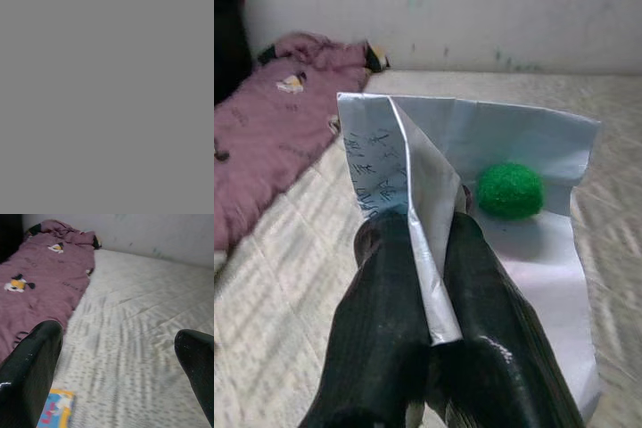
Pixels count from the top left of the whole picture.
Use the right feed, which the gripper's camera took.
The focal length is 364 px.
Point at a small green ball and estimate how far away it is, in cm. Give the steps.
Position in the image: (511, 191)
Opposite edges: (474, 191), (543, 191)
Size in the image = 543 - 474 = 69 px
Real size ≈ 2.1 cm
Distance from the camera = focal length * real size / size in the image = 364 * 2.1 / 69 = 11.1 cm
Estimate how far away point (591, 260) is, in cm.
56.7
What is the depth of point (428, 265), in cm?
6.2
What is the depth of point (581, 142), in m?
0.114
